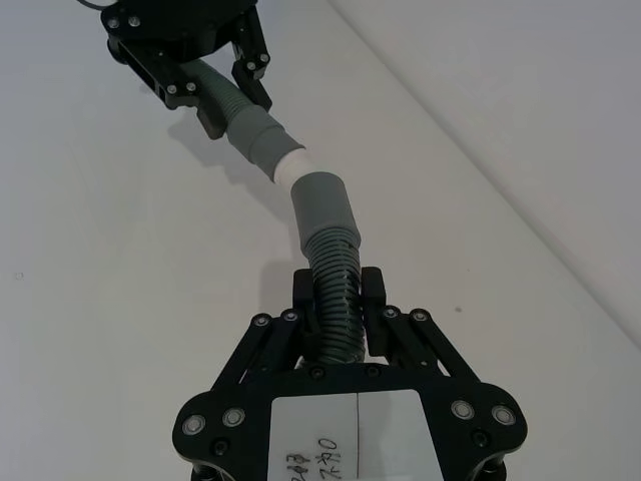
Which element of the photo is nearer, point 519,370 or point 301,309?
point 301,309

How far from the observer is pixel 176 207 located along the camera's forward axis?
0.312 meters

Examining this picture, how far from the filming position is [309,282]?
6.55 inches

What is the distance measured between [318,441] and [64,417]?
191 mm

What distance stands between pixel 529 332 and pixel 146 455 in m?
0.286

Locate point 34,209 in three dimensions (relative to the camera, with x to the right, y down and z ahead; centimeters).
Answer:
(-21.1, -2.2, 28.6)

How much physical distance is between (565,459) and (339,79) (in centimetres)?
41.1

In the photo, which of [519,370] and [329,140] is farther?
[329,140]

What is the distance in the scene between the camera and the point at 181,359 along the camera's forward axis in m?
0.249

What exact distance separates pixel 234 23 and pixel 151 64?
0.054m

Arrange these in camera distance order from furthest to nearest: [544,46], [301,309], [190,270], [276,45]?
[276,45] > [544,46] > [190,270] > [301,309]

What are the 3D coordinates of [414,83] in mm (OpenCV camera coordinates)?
(113, -194, 484)

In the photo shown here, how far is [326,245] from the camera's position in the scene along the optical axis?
6.88 inches

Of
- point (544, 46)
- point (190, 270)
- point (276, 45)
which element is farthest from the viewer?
point (276, 45)

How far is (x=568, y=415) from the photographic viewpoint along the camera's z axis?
28.2 cm

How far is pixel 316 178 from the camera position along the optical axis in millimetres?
189

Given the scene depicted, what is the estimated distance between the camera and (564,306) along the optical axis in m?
0.338

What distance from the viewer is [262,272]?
296mm

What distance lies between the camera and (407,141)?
418mm

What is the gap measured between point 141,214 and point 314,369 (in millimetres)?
233

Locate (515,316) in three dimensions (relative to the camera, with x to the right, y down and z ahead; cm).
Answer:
(15.8, 6.2, 32.1)

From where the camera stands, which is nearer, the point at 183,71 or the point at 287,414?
the point at 287,414

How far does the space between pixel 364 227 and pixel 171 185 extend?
164 mm
